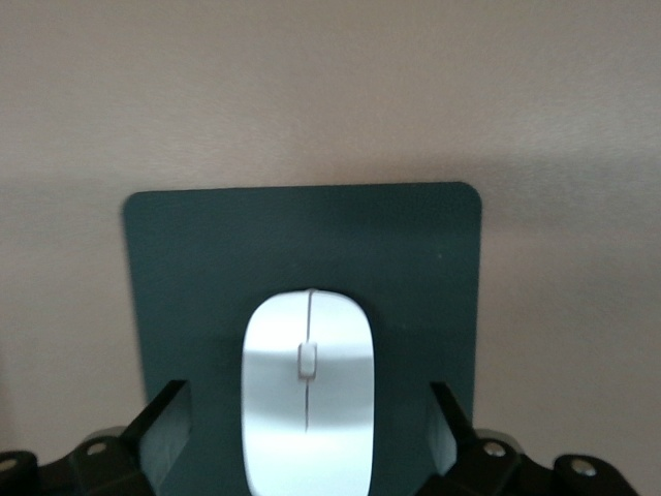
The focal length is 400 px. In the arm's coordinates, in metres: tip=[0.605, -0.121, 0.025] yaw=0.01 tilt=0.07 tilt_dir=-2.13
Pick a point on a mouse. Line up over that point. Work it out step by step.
Mouse: at (308, 391)
Going straight down, the gripper lands at: (309, 398)
Error right in the picture: about 0.000 m
Error up in the picture: about 0.003 m
Picture right, in the arm's axes = (cos(yaw), sin(yaw)) = (cos(0.01), sin(0.01)) = (1.000, 0.010)
Picture up, in the arm's axes = (-sin(yaw), cos(yaw)) = (-0.010, 1.000)
Move = error right * picture right + error up * picture up = 0.000 * (1.000, 0.010) + 0.003 * (-0.010, 1.000) = (0.000, 0.003) m
New position = tip + move = (0.605, -0.121) + (0.000, 0.003) = (0.605, -0.118) m
Distance to move = sqrt(0.000^2 + 0.003^2) = 0.003 m
Lined up to begin with (within 0.02 m)? 0.003 < 0.02, so yes
